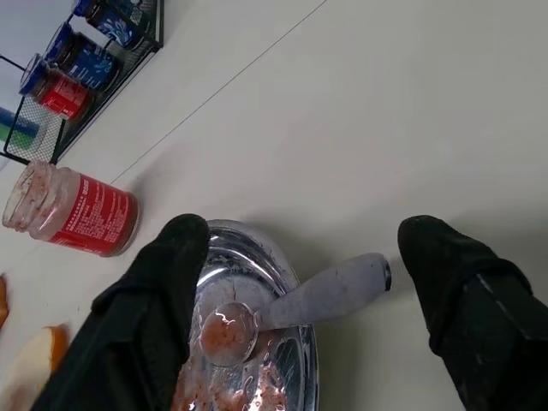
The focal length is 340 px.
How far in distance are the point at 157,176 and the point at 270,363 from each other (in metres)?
0.198

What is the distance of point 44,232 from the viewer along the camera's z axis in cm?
23.4

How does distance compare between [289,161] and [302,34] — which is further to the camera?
[302,34]

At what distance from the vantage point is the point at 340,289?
0.102m

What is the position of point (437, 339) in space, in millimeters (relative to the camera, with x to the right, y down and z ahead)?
(39, 31, 78)

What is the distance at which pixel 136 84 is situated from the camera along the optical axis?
41.2 centimetres

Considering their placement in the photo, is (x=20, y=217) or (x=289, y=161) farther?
(x=20, y=217)

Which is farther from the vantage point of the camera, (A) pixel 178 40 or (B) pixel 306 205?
(A) pixel 178 40

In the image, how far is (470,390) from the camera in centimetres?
6.8

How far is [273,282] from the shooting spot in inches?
5.68

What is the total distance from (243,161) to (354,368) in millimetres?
138

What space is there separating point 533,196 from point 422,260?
0.183 feet

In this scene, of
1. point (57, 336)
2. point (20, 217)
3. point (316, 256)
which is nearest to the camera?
point (316, 256)

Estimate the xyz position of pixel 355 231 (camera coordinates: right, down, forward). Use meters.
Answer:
(0.036, 0.011, 0.145)

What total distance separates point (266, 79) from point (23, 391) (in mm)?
320

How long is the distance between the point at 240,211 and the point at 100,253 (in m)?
0.140

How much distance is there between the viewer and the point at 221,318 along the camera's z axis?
16.6cm

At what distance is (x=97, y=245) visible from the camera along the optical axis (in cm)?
25.9

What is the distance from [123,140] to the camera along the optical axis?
0.370 metres

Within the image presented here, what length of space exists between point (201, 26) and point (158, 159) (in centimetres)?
15.7

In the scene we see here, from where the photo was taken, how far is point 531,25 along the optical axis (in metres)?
0.132

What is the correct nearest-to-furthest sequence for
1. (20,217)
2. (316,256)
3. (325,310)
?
(325,310), (316,256), (20,217)

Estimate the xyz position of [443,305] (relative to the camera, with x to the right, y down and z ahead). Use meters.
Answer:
(0.038, 0.022, 0.074)
